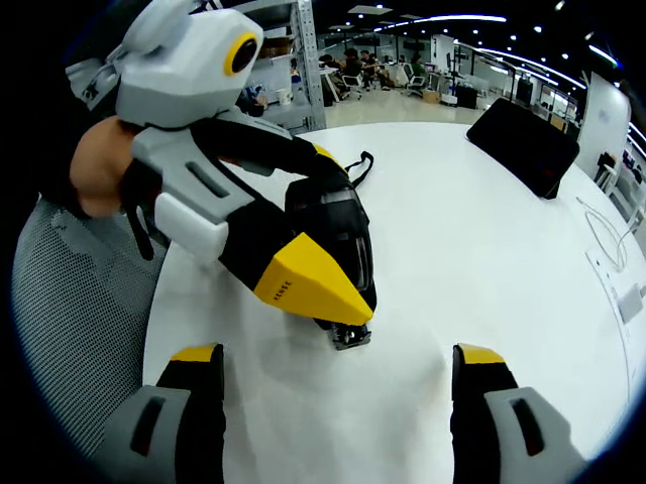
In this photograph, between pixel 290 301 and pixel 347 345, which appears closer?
pixel 290 301

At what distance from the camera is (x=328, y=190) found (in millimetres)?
112

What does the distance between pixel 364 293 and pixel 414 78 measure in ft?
17.282

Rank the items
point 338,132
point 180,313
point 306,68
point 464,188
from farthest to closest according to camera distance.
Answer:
point 306,68, point 338,132, point 464,188, point 180,313

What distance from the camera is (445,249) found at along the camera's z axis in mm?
180

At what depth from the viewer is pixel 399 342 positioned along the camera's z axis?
0.134 metres

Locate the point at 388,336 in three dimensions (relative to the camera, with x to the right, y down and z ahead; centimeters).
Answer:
(4.0, 6.3, 13.8)

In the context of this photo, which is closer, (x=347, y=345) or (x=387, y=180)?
(x=347, y=345)

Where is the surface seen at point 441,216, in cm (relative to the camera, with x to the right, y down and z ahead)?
(11.9, -3.4, 20.8)

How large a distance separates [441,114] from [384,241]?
3.841 m

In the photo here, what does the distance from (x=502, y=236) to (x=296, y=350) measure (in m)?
0.233

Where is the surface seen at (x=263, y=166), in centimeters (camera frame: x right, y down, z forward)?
(-5.0, -5.9, 14.4)

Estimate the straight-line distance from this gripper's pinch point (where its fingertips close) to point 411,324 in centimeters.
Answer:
5.7

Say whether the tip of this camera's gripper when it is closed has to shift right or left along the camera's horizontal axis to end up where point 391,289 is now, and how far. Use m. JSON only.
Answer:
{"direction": "right", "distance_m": 0.043}

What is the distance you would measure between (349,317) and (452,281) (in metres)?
0.112

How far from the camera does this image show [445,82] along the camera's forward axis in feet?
9.782

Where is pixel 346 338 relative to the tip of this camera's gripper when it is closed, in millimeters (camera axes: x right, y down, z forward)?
(6, -3, 4)

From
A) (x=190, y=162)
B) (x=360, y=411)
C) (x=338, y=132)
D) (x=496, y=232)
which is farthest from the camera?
(x=338, y=132)

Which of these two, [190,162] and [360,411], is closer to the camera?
[190,162]

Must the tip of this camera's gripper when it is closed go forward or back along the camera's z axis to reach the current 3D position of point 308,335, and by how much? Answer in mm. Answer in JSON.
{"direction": "forward", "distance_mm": 20}

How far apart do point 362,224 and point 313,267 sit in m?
0.041

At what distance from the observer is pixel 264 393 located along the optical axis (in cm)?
11.8

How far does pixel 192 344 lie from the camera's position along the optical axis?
14.3 centimetres

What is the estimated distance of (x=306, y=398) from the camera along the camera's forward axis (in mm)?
115

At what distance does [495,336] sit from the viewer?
12.1cm

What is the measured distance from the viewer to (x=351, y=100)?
3518mm

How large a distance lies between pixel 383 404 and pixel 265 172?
18.3 cm
